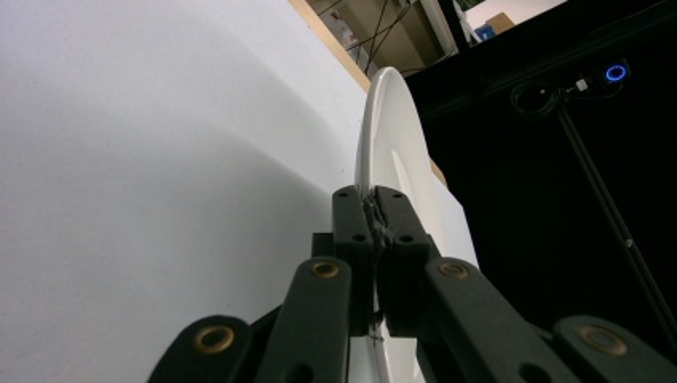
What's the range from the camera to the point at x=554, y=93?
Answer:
87.2 centimetres
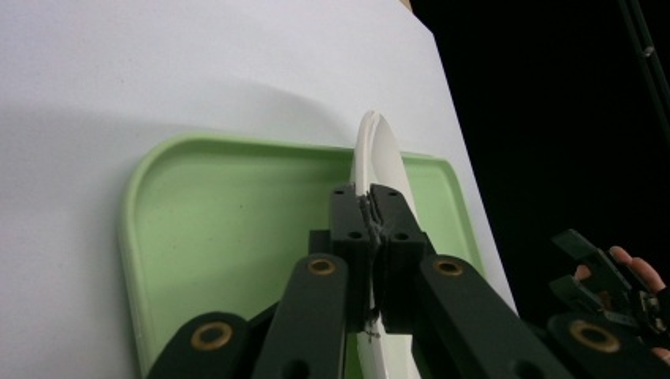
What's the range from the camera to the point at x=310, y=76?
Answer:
22.3 centimetres
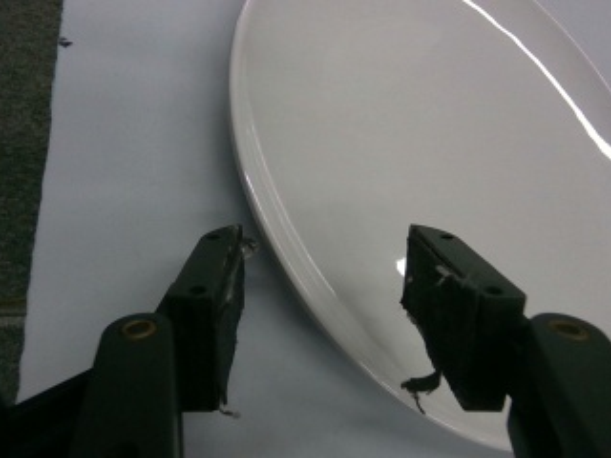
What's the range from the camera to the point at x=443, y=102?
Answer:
17.1 centimetres
